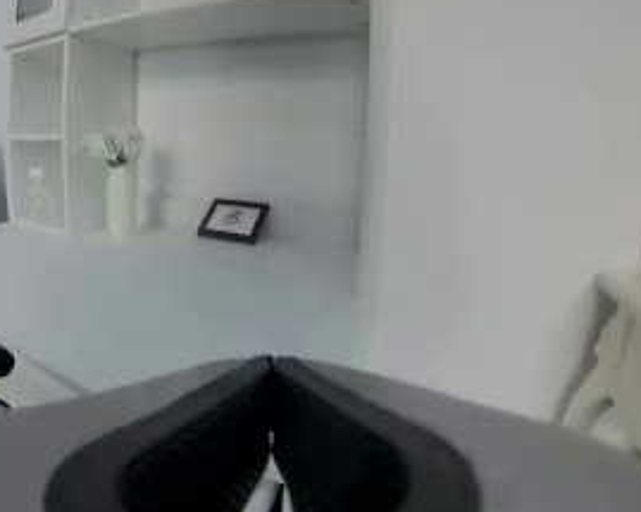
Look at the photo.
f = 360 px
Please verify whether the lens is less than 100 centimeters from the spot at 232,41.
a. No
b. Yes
b
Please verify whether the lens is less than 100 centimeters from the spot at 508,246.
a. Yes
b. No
a
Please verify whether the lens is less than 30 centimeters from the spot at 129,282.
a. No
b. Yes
a
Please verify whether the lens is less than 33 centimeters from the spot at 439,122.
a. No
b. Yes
a
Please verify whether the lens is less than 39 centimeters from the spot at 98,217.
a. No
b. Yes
a
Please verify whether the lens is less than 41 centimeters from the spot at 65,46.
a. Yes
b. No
b
